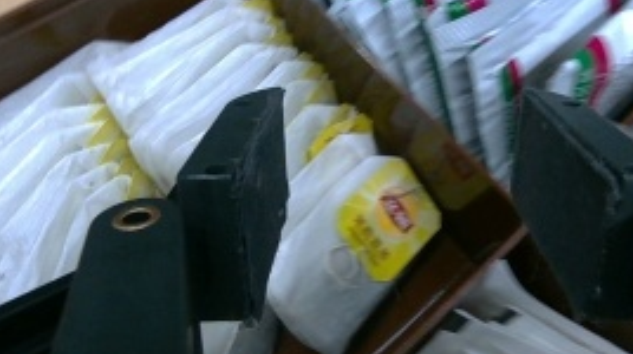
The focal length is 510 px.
Input: What's the distance to the packet near (372, 225) from the camera position?
a: 88 mm
b: 153 mm
c: 268 mm
Output: b: 153 mm
Input: What is the longest measurement of the packet near (372, 225)?
a: 59 mm
b: 42 mm
Output: a: 59 mm
Input: Could you tell me whether the packet near (372, 225) would fit into a gap 60 mm wide?
a: Yes
b: No
Output: a: Yes
